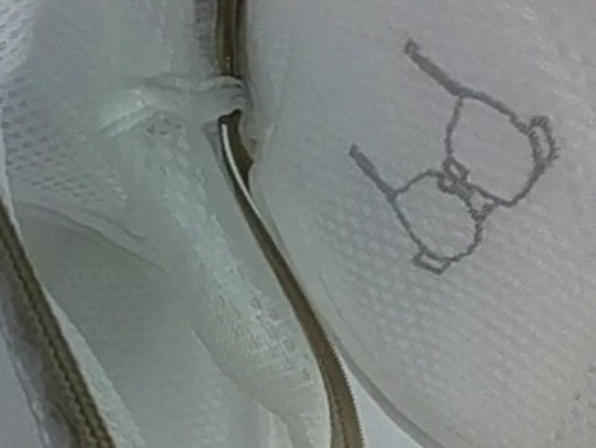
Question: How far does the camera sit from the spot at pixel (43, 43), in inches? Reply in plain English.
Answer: The distance between the lens and the spot at pixel (43, 43) is 5.3 inches.

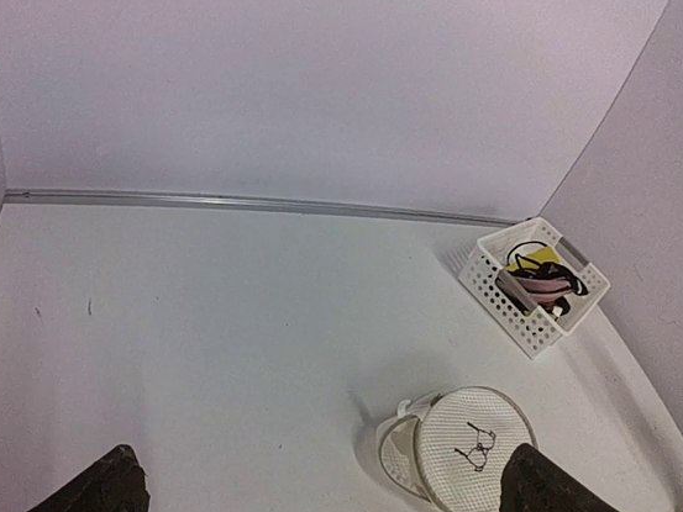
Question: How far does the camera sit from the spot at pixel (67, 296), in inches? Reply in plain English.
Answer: The distance between the lens and the spot at pixel (67, 296) is 16.1 inches.

